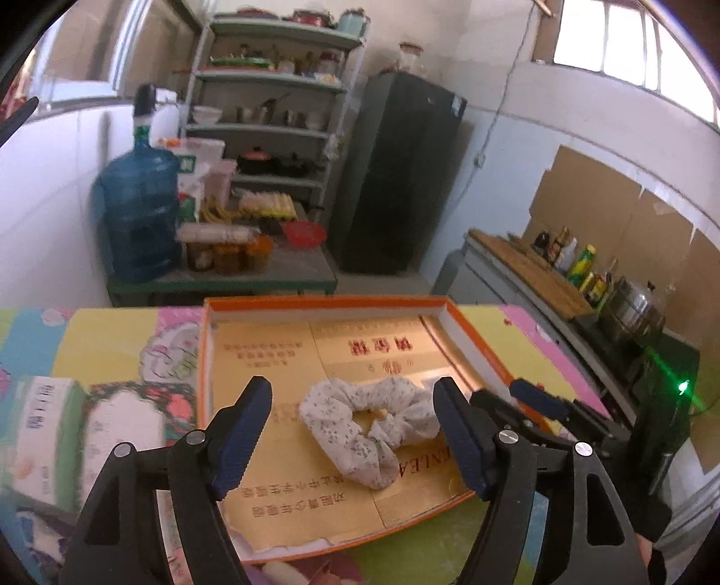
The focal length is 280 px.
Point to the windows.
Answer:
(630, 54)

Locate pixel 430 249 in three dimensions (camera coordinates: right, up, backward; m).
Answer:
(0.617, 0.475, -2.177)

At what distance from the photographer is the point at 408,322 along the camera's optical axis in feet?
1.132

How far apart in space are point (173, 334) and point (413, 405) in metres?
0.236

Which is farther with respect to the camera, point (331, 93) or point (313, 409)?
point (331, 93)

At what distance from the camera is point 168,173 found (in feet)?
1.937

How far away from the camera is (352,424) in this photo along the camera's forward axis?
18.6cm

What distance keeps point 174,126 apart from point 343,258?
1.457 m

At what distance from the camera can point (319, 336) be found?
0.287 m

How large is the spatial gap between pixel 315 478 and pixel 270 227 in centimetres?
111.7

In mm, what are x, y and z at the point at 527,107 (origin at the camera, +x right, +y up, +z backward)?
(1083, 1253, -1141)

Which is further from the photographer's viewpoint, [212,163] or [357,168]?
[357,168]

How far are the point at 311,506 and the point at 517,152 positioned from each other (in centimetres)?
190.4

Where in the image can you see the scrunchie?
(369, 421)

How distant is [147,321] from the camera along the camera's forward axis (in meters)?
0.237

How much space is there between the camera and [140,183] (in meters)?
0.537

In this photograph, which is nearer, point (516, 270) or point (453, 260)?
point (516, 270)

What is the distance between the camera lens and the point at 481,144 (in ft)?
5.094

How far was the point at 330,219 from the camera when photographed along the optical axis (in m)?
2.173
